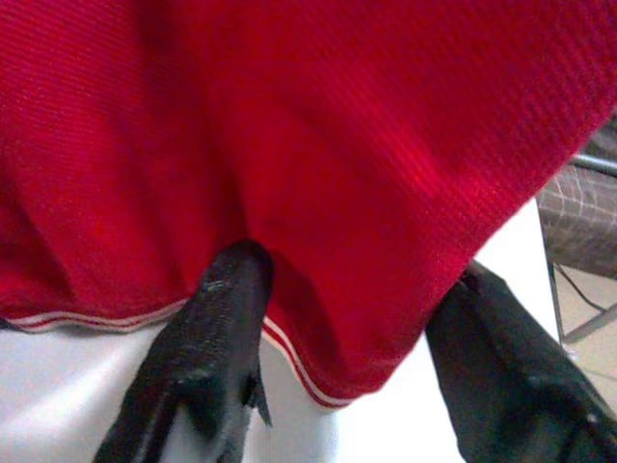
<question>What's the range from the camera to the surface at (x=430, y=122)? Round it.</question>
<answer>Roughly 6 centimeters.</answer>
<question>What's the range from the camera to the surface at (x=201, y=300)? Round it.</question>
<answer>Roughly 7 centimeters.</answer>
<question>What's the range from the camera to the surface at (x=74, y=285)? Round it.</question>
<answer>Roughly 11 centimeters.</answer>
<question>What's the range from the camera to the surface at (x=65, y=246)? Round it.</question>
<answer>Roughly 9 centimeters.</answer>
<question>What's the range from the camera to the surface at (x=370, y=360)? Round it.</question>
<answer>Roughly 9 centimeters.</answer>
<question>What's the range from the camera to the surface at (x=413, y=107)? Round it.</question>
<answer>Roughly 6 centimeters.</answer>
